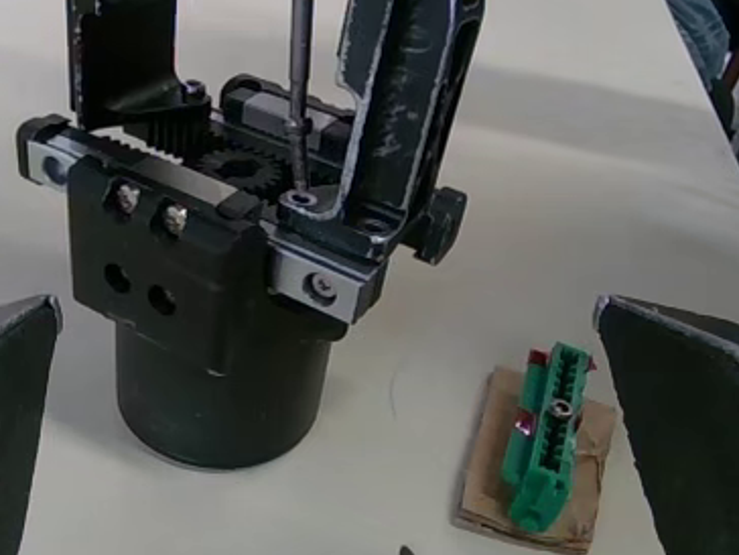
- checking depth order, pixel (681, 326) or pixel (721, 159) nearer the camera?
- pixel (681, 326)
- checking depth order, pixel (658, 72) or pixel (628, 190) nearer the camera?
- pixel (628, 190)
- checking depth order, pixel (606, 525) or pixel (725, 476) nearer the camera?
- pixel (725, 476)
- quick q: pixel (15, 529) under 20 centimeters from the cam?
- yes
